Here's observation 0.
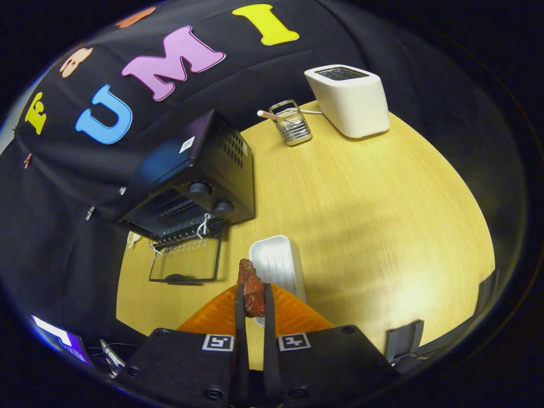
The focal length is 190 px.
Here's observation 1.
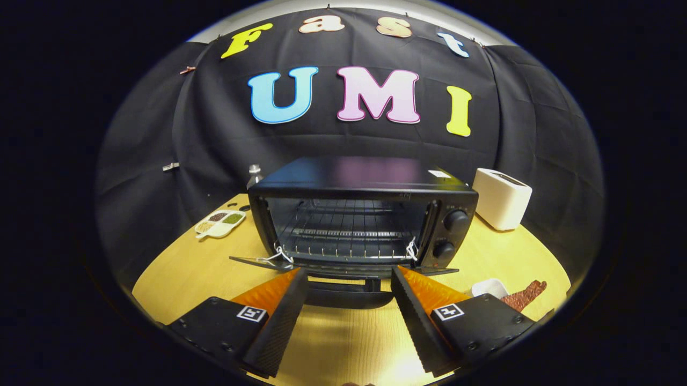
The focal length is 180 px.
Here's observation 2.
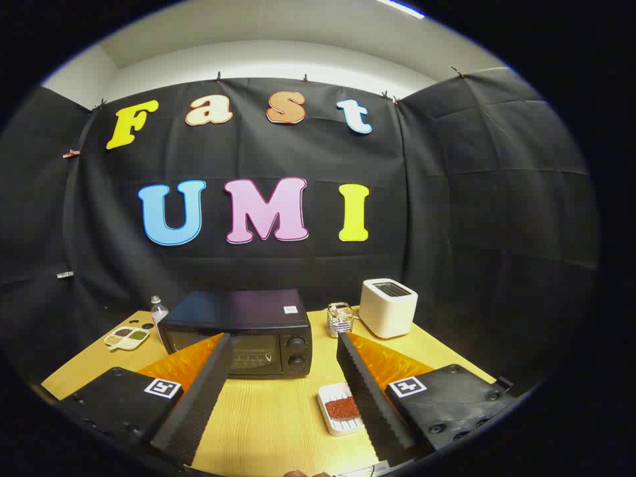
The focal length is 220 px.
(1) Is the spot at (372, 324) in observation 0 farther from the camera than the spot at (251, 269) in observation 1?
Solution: no
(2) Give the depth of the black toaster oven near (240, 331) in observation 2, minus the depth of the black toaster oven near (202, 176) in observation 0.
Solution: 11 cm
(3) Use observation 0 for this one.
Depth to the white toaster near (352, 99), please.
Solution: 26 cm
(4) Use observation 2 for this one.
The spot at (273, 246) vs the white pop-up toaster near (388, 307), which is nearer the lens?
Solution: the white pop-up toaster near (388, 307)
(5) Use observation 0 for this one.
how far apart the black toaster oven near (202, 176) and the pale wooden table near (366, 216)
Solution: 27 cm
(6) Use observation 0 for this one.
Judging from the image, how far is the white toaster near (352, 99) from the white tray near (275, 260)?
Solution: 35 cm
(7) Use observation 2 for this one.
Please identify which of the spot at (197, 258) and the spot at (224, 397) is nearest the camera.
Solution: the spot at (224, 397)
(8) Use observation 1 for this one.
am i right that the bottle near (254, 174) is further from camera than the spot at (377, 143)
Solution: no
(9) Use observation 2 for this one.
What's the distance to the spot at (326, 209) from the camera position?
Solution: 99 cm
